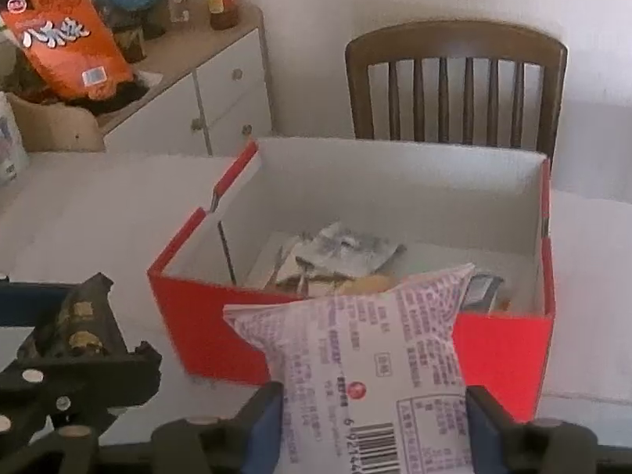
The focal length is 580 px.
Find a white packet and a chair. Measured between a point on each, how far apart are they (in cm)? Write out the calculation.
White packet: pixel (367, 382), depth: about 13.5 cm
Chair: pixel (457, 86), depth: about 120.2 cm
Gap across the image: about 43.0 cm
Depth gap = 120.2 - 13.5 = 106.7 cm
Distance = sqrt(gap across the image^2 + depth gap^2) = sqrt(43.0^2 + 106.7^2) = 115.0 cm
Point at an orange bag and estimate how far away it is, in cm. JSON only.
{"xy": [57, 37], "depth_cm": 73.7}
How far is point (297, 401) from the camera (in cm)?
13.4
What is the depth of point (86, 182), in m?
0.730
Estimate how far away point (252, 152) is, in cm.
53.5
